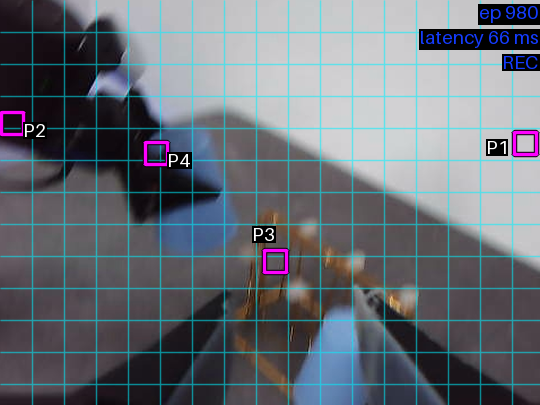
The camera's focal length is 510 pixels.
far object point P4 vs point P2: point P4
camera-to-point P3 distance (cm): 80.9
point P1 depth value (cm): 78.9
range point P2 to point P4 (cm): 10.1
